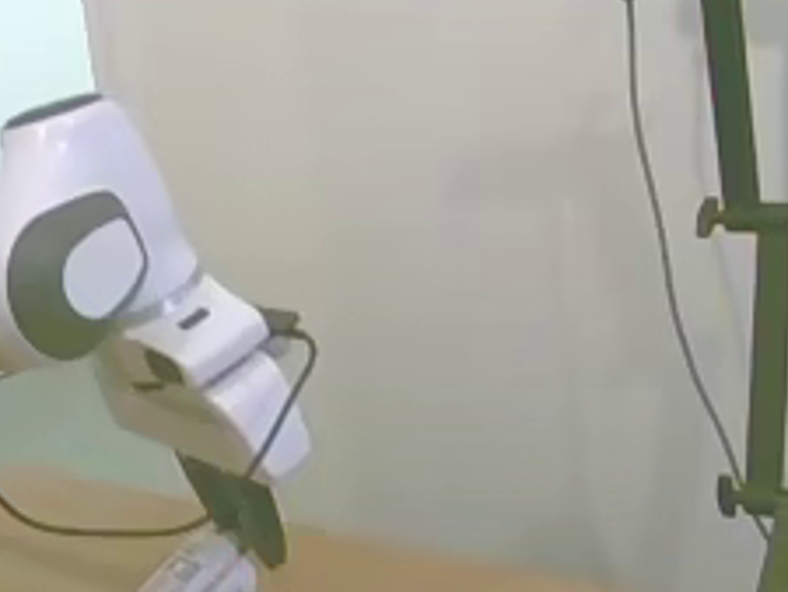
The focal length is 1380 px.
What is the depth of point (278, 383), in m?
0.831
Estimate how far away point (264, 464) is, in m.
0.828
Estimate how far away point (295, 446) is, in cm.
83.8
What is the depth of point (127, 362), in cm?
85.1
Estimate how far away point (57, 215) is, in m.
0.758
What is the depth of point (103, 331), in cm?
77.3
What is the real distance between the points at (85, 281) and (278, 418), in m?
0.153
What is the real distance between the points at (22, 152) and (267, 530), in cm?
31.4
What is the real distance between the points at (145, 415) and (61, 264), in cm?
22.5
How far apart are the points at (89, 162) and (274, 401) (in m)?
0.179
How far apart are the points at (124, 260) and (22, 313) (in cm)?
7.3
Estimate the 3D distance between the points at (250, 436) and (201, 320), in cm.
7.6
